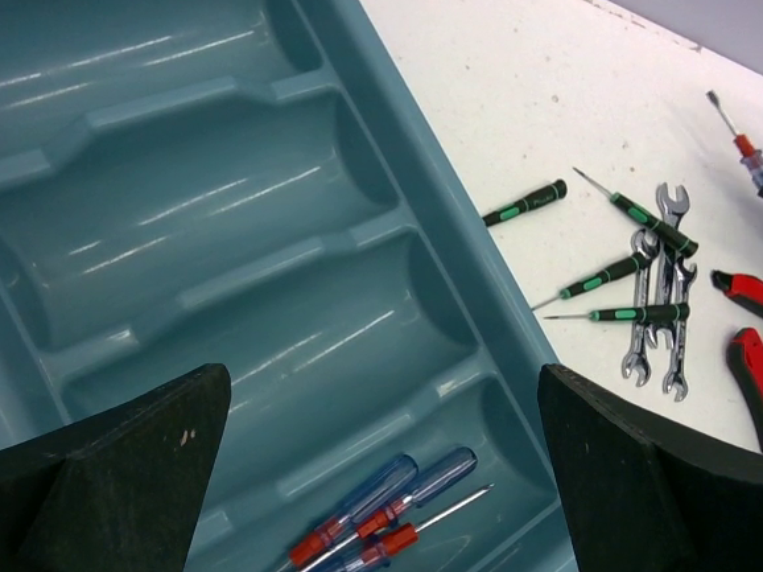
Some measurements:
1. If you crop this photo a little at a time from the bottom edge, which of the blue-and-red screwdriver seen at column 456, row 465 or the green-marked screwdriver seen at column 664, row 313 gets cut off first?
the blue-and-red screwdriver
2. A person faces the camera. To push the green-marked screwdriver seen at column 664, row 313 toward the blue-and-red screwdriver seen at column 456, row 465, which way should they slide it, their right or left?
right
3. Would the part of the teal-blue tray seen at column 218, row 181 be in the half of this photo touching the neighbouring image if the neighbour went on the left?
yes
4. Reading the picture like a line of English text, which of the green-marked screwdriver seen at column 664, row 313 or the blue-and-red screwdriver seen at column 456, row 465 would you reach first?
the blue-and-red screwdriver
